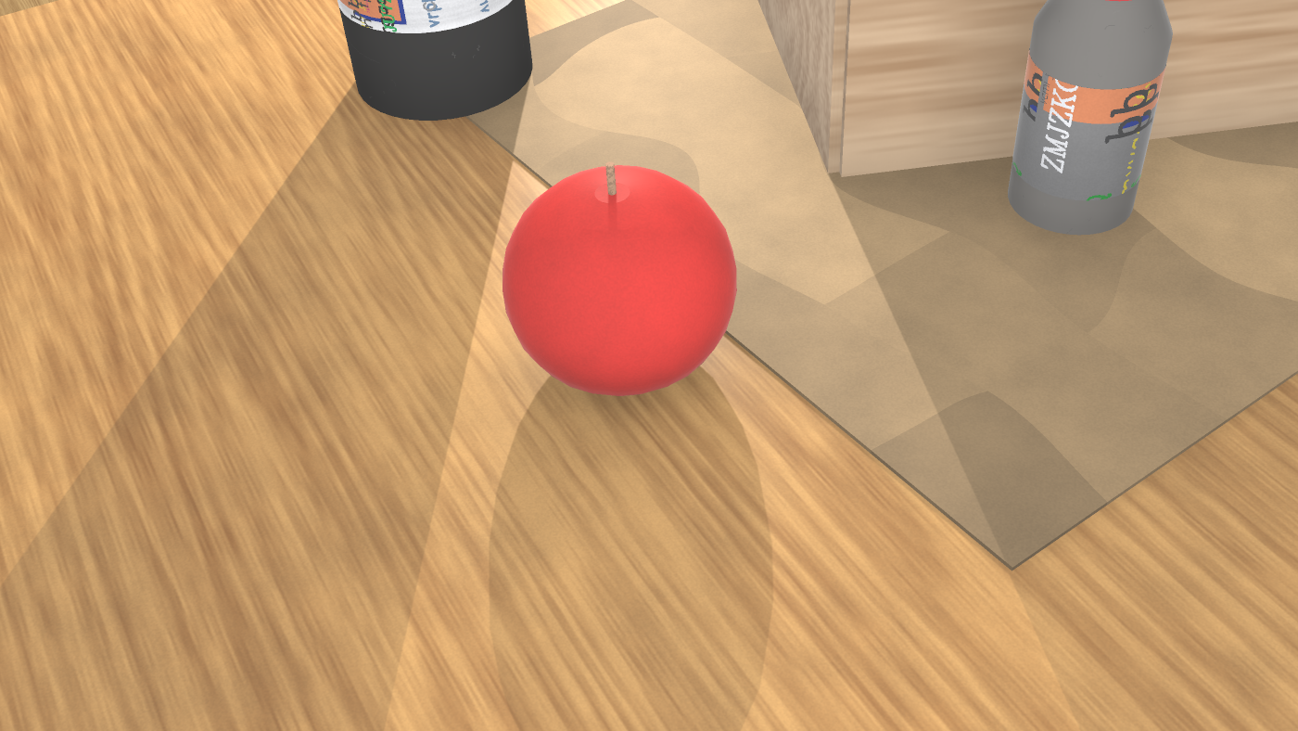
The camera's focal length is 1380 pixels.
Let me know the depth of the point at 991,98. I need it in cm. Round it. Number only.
51
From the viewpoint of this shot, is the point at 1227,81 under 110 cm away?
yes
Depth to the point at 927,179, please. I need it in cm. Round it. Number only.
52
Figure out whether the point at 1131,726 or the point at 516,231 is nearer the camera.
point at 1131,726
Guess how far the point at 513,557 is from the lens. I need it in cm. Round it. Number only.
40
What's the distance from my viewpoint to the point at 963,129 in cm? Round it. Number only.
52
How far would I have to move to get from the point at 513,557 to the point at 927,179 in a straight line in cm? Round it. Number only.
23
